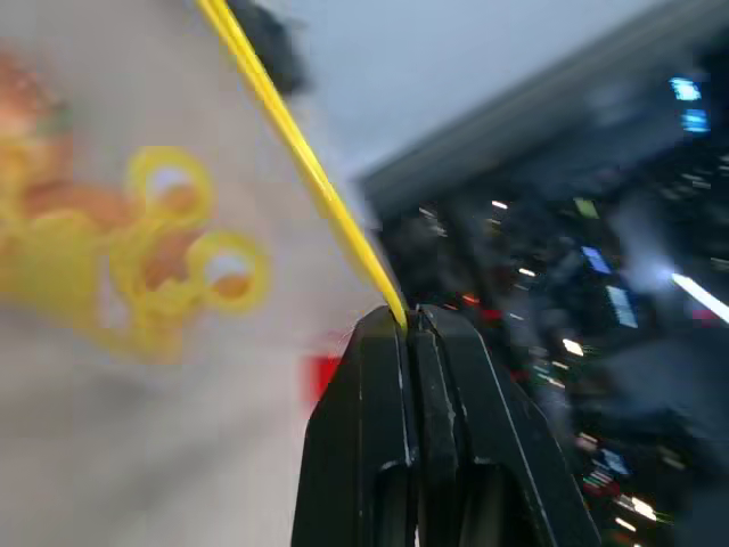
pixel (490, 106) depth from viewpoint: 27.7 inches
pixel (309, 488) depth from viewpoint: 2.3 inches
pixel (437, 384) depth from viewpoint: 2.6 inches
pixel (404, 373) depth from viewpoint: 2.8 inches
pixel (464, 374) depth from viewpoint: 2.7 inches
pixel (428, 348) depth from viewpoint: 2.9 inches
